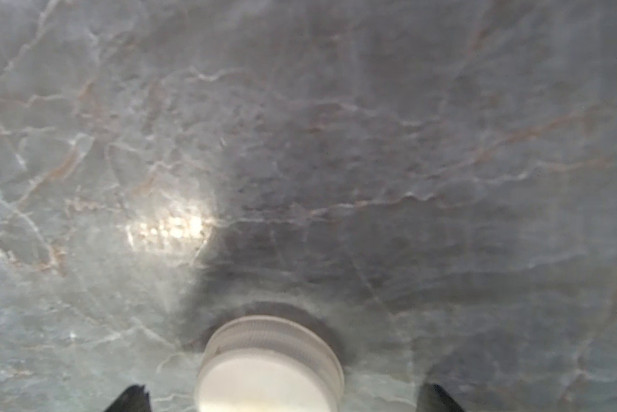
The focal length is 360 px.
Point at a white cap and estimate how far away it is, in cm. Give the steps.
Pixel: (268, 388)
Edge pixels: (199, 371), (338, 406)
Size in pixels = sqrt((338 - 199)^2 + (406 - 371)^2) = 143 px
Physical size ≈ 3.6 cm
Depth = focal length * physical size / size in pixels = 360 * 3.6 / 143 = 9.1 cm
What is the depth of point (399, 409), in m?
0.102
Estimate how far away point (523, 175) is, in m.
0.072
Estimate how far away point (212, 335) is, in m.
0.102
